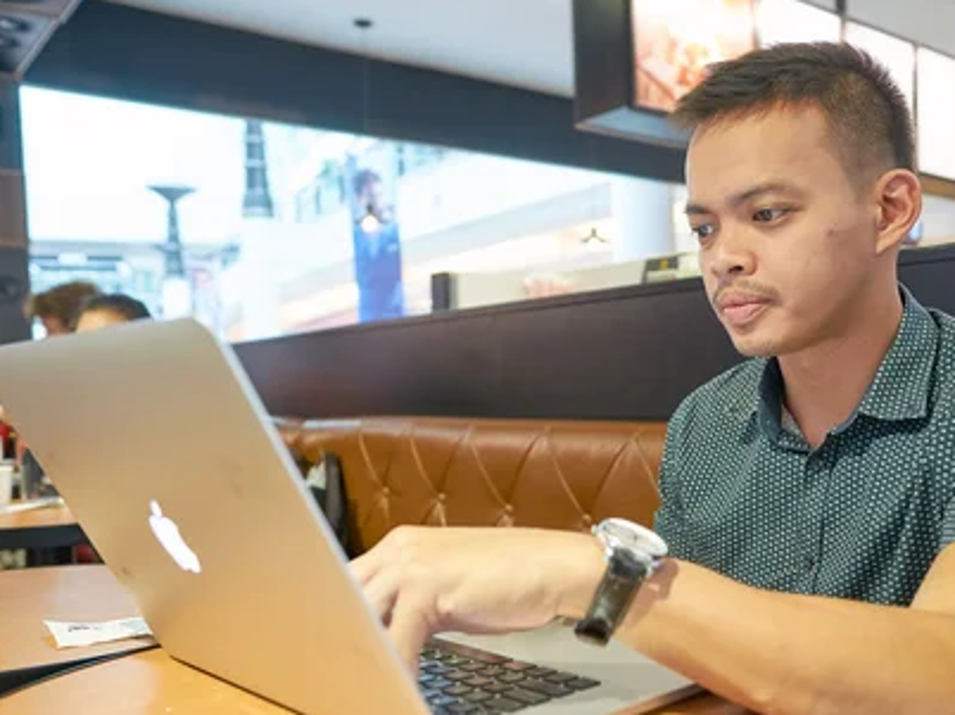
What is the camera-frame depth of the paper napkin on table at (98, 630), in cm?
123.4
